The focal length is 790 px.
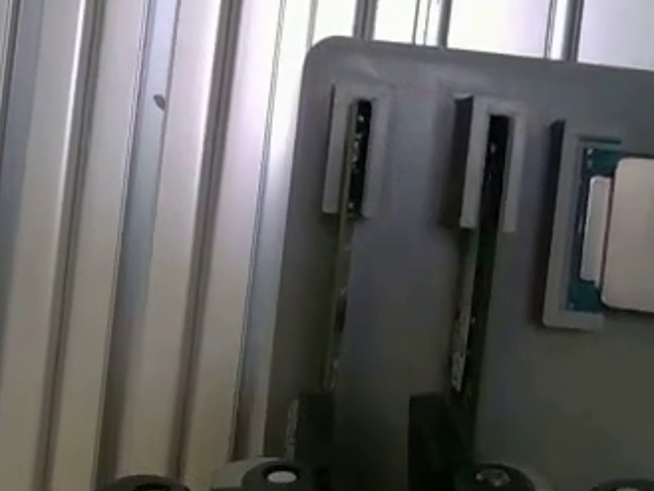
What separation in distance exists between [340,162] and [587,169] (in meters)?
0.069

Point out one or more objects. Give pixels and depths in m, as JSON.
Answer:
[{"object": "grey tray", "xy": [432, 102], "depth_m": 0.225}]

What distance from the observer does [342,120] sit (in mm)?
205

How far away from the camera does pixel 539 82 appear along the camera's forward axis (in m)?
0.225

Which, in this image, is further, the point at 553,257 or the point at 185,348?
the point at 185,348

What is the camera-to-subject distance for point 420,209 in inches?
8.94

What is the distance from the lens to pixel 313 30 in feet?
0.753

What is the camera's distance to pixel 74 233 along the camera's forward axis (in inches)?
9.20

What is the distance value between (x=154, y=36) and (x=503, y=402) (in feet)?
0.491

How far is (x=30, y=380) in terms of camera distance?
23.6cm

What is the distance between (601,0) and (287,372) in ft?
0.475

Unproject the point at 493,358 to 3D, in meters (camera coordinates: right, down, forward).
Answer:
(0.048, 0.033, 0.232)

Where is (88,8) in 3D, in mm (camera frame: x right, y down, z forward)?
(-71, -71, 227)

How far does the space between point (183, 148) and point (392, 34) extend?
71 mm

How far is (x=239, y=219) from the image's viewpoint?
0.772 ft

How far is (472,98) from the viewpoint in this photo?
0.204m
